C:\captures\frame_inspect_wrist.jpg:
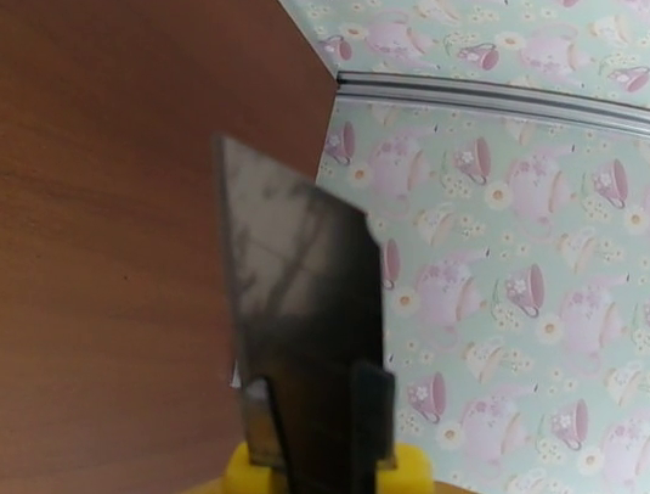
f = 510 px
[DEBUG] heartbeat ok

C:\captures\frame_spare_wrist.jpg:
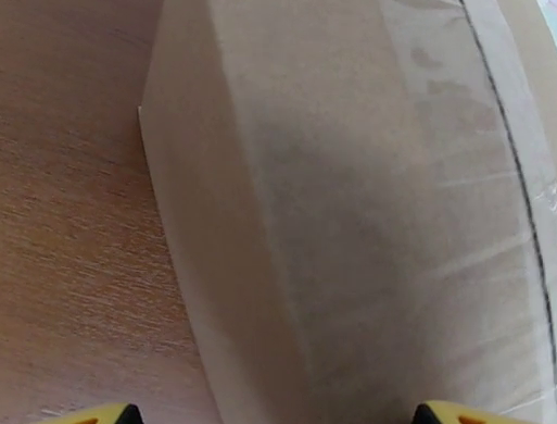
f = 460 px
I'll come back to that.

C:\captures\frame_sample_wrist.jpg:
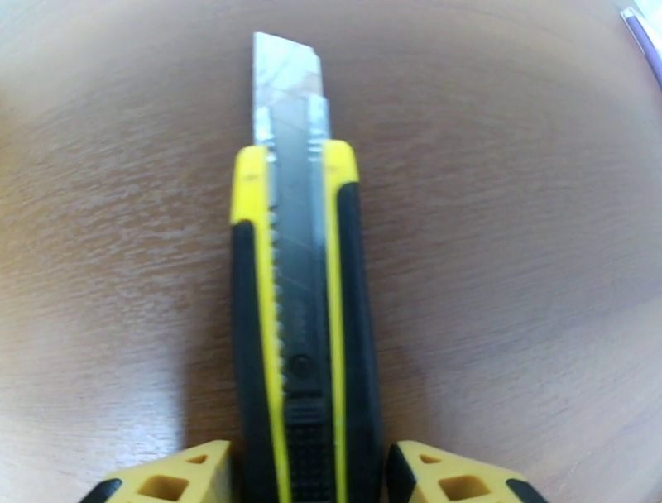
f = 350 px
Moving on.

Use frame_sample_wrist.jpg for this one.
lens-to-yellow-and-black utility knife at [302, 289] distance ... 7.9 centimetres
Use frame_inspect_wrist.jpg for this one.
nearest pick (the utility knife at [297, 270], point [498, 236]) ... the utility knife at [297, 270]
